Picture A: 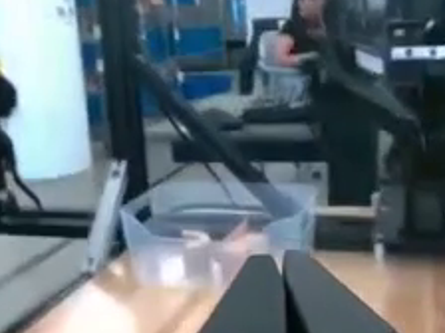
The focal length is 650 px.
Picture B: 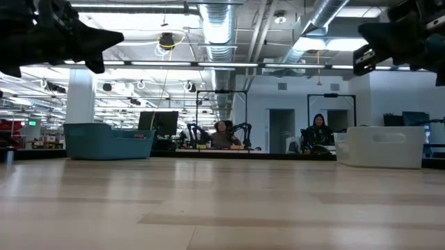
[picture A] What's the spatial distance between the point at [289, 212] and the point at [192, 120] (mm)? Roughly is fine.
Roughly 160 millimetres in a straight line.

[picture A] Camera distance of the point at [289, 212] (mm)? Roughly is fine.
The point at [289, 212] sits about 739 millimetres away.

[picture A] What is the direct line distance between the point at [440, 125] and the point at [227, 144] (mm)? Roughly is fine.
Close to 243 millimetres.

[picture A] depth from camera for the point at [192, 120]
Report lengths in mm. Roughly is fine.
The camera is 773 millimetres from the point at [192, 120].

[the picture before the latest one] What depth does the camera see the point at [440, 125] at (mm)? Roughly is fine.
It's 690 millimetres away.

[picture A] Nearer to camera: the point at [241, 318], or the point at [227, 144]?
Closer: the point at [241, 318]

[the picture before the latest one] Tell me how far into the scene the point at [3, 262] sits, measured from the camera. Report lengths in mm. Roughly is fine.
The point at [3, 262] sits about 2958 millimetres away.

